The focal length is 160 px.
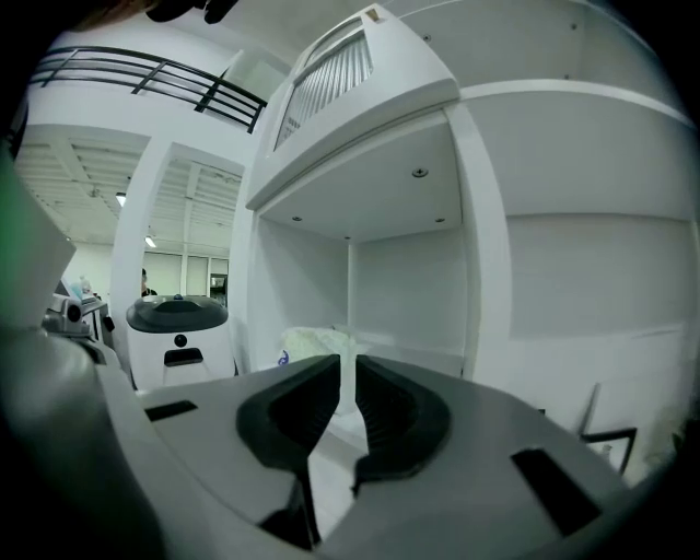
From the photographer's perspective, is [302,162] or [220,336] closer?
[302,162]

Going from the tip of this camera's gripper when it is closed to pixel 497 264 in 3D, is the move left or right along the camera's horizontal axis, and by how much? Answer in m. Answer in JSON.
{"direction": "right", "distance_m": 0.077}

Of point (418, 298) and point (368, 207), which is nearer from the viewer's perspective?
point (368, 207)

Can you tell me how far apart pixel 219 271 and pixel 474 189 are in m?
6.157

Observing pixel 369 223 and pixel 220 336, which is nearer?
pixel 369 223

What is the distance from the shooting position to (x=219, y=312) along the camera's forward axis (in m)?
0.661

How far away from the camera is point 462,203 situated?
0.171m

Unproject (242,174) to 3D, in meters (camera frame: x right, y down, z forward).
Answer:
(-1.193, -1.127, 1.449)

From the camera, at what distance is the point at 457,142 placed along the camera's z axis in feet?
0.240

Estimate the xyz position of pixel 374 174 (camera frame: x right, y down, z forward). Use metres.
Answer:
(0.023, -0.098, 0.142)

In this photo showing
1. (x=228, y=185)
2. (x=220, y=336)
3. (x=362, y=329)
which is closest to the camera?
(x=362, y=329)

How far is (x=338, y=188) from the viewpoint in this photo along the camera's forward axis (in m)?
0.167

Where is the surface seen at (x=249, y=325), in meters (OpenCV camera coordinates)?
(-0.148, 0.071, 0.216)

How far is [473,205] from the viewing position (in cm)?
7.3

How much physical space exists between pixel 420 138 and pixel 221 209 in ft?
11.190

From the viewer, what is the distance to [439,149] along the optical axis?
0.325ft

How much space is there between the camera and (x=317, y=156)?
138mm

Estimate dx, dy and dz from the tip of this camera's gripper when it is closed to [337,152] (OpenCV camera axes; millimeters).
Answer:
(-5, -166, 22)

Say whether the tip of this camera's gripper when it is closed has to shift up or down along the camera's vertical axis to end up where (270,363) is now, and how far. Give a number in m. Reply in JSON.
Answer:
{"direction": "down", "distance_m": 0.082}

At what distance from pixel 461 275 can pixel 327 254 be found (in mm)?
257

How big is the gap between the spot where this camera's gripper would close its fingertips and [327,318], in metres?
0.233

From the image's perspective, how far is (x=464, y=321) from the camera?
0.810ft

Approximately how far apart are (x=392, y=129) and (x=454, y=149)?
0.157ft

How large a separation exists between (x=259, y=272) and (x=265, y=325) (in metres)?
0.080

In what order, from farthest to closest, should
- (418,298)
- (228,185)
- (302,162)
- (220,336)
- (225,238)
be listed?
(225,238), (228,185), (220,336), (418,298), (302,162)

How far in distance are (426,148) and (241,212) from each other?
4.983ft

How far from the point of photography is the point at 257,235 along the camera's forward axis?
0.224 m
